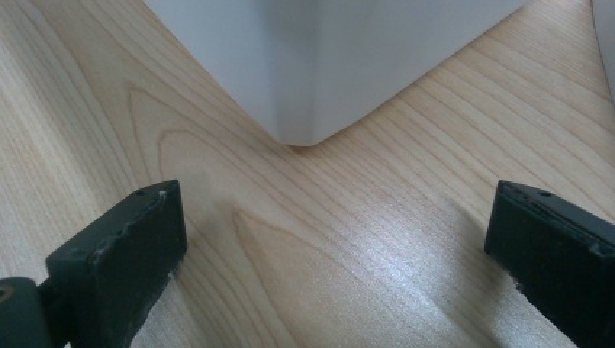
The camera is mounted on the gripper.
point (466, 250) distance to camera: 9.7 cm.
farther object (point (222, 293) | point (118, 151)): Point (118, 151).
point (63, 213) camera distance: 10.4 cm.
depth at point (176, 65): 13.2 cm.
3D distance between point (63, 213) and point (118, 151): 2.7 cm.
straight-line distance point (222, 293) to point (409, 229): 6.0 cm.
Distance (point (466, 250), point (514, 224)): 2.6 cm.
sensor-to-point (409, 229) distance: 10.0 cm.
